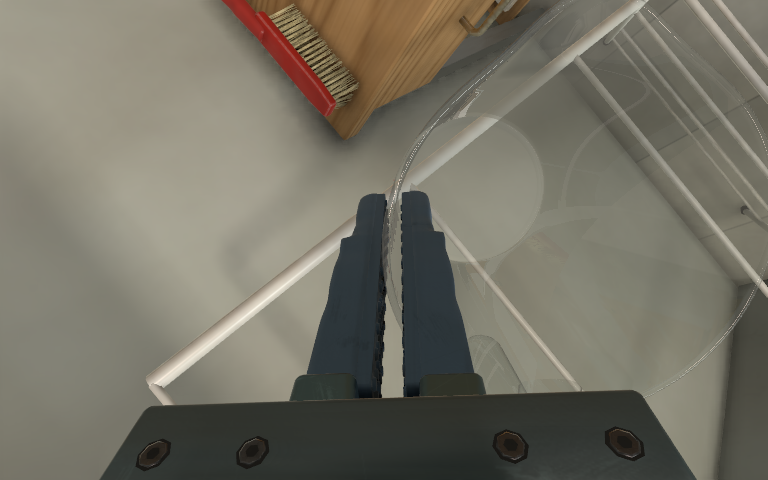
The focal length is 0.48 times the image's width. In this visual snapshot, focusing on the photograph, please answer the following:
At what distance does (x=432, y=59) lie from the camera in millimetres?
593

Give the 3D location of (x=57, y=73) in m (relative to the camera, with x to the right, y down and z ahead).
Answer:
(-0.407, -0.207, 0.477)

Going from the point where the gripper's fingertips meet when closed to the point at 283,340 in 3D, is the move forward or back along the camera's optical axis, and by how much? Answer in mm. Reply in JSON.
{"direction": "forward", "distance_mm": 315}

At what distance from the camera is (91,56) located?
506mm

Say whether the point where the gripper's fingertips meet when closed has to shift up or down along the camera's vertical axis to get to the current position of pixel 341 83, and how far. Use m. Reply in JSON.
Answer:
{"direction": "up", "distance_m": 0.207}

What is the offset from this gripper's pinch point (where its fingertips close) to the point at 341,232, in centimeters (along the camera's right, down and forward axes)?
(-4.0, 0.7, 14.6)

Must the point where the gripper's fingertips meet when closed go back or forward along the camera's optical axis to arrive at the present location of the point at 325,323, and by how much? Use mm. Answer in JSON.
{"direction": "back", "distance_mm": 74}

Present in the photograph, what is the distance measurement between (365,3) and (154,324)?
45.2 cm

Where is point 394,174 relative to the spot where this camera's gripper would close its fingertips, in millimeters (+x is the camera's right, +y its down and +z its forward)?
(14, -103, 514)

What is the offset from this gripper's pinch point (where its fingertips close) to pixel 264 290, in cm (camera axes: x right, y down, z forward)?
(-9.6, 5.2, 12.5)

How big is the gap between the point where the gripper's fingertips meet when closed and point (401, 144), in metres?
0.577

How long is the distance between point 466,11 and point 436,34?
0.177 feet

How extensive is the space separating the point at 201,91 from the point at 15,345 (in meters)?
0.384

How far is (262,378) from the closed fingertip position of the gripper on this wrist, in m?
0.369

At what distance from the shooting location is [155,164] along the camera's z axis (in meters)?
0.491

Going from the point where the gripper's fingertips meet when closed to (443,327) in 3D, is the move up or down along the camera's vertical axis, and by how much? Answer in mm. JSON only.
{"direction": "down", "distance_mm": 33}

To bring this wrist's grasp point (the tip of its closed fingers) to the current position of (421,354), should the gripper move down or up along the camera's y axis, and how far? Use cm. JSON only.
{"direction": "down", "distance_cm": 3.8}

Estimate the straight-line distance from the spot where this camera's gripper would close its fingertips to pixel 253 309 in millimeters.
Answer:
172

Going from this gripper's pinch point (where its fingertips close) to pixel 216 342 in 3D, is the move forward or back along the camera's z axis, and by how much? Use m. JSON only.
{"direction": "forward", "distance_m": 0.112}

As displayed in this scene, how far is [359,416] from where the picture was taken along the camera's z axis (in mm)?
59
